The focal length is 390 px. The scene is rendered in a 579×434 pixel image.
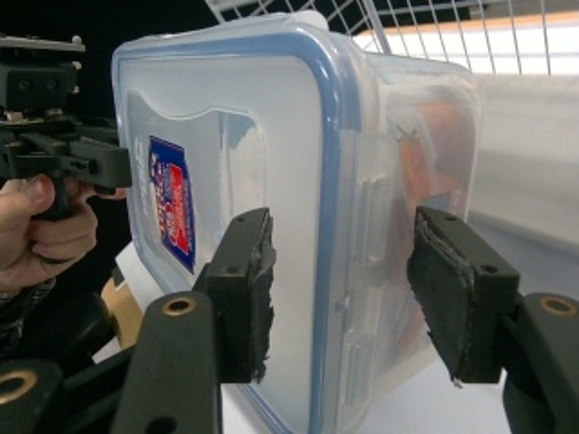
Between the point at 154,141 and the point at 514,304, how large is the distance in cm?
19.2

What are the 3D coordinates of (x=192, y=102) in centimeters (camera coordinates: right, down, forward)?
(-4.1, -4.9, 17.1)

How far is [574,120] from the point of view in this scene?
278 millimetres

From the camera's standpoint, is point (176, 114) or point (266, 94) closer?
point (266, 94)

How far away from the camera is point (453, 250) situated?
0.081m

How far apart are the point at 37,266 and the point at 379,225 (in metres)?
0.308

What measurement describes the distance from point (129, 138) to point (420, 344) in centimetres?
20.2

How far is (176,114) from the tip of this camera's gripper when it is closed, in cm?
11.4

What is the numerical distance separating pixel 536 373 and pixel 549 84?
1.115 feet

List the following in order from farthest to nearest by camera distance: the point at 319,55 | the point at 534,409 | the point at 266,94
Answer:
the point at 266,94
the point at 319,55
the point at 534,409

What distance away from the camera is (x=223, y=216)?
0.165 meters

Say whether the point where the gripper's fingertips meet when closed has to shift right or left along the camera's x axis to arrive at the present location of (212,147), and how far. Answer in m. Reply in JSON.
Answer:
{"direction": "left", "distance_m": 0.046}

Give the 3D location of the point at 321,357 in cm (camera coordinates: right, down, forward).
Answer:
(0.8, 3.5, 9.8)

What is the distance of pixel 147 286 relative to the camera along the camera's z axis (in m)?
0.469

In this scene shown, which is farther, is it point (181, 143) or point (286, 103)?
point (181, 143)

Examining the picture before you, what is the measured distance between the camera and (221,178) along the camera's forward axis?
162 mm

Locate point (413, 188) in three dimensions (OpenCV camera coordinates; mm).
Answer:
(34, -8, 106)

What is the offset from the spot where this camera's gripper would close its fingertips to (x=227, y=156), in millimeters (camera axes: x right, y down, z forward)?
(-38, -29, 39)

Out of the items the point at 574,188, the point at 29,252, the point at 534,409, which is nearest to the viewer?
the point at 534,409

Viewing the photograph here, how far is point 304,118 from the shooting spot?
0.299 ft

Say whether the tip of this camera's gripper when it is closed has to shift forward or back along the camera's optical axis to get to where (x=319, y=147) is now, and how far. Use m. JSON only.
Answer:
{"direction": "back", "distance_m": 0.023}

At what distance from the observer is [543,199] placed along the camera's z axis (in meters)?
0.252

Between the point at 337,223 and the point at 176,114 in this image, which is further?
the point at 176,114

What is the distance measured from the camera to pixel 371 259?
9.8 centimetres

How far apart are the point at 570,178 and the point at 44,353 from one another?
1.678ft

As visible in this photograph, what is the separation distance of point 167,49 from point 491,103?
281 mm

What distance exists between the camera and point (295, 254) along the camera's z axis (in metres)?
0.106
